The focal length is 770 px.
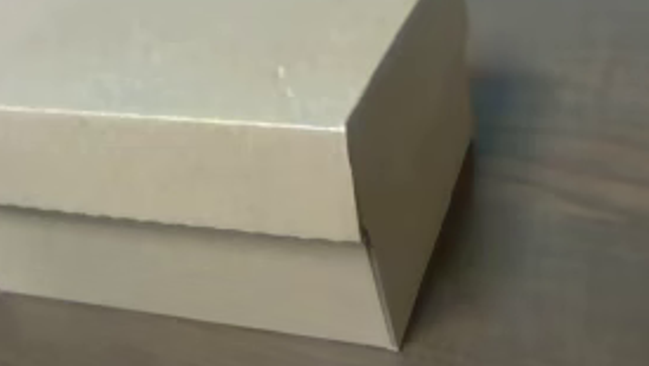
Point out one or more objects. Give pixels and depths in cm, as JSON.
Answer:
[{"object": "box", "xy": [173, 145], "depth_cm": 24.0}]

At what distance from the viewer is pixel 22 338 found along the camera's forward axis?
332 mm

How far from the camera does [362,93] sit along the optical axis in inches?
8.91

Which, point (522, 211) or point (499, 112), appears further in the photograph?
point (499, 112)

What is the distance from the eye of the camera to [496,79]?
402 millimetres

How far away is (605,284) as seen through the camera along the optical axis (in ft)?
0.931

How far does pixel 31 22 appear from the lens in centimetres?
31.5

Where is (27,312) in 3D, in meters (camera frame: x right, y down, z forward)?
(-0.129, 0.057, 0.344)

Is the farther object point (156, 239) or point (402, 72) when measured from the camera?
point (156, 239)

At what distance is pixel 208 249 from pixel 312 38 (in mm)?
82

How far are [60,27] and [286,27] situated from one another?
9.5cm

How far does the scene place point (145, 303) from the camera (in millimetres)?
320

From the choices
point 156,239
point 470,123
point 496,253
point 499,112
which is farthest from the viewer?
point 499,112

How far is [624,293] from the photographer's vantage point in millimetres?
279

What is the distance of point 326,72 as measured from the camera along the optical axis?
24.0 cm

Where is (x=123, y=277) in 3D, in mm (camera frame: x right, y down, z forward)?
(-79, 38, 312)

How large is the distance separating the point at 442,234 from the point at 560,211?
51 millimetres

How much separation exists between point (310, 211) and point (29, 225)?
13.3 centimetres
